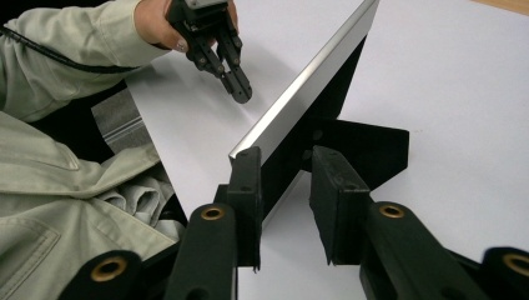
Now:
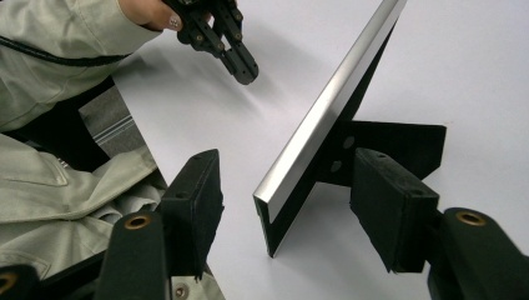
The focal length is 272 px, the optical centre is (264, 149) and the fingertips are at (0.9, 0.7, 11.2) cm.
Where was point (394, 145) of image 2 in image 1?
[360, 144]
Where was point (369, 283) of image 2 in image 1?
[328, 271]
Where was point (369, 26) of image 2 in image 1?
[338, 34]
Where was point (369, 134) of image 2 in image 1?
[337, 131]
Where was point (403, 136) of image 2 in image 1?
[370, 137]
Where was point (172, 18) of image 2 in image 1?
[180, 42]
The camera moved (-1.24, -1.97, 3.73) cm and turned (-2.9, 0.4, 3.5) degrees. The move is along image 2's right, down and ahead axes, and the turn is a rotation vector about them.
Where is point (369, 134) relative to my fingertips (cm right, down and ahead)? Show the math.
Same point in image 1: (337, 131)
Lens distortion: small
With the camera's turn undone = (337, 131) rotated by (2.9, -0.4, -3.5) degrees = (334, 113)
Parallax in x = 334 − 369 = -35 px
Pixels from centre = 334 − 264 = 70 px
Depth = (focal length × move right − pixels from centre × move ahead) ÷ parallax = (272 × (-1.24) − 70 × 3.73) ÷ (-35) = (-337.28 − 261.1) ÷ (-35) = -598.38 ÷ (-35) = 17.1 cm
Right of the camera = (x − centre x) × depth ÷ focal length = (369 − 264) × 17.1 ÷ 272 = 6.6 cm
Down from the camera = (y − centre y) × depth ÷ focal length = (134 − 149) × 17.1 ÷ 272 = -0.9 cm
Offset = (right, down, depth) − fingertips = (6.6, -0.9, 17.1) − (0.9, 0.7, 11.2) = (5.7, -1.6, 5.9) cm
Between the fingers? no
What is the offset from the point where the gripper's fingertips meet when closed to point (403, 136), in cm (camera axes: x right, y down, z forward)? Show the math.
Same point in image 1: (370, 137)
Lens distortion: small
With the camera's turn undone = (370, 137) rotated by (2.9, -0.4, -3.5) degrees = (367, 117)
Parallax in x = 367 − 403 = -36 px
Pixels from centre = 367 − 264 = 103 px
Depth = (focal length × move right − pixels from centre × move ahead) ÷ parallax = (272 × (-1.24) − 103 × 3.73) ÷ (-36) = (-337.28 − 384.19) ÷ (-36) = -721.47 ÷ (-36) = 20.0 cm
Right of the camera = (x − centre x) × depth ÷ focal length = (403 − 264) × 20.0 ÷ 272 = 10.2 cm
Down from the camera = (y − centre y) × depth ÷ focal length = (136 − 149) × 20.0 ÷ 272 = -1.0 cm
Offset = (right, down, depth) − fingertips = (10.2, -1.0, 20.0) − (0.9, 0.7, 11.2) = (9.3, -1.7, 8.8) cm
Between the fingers? no
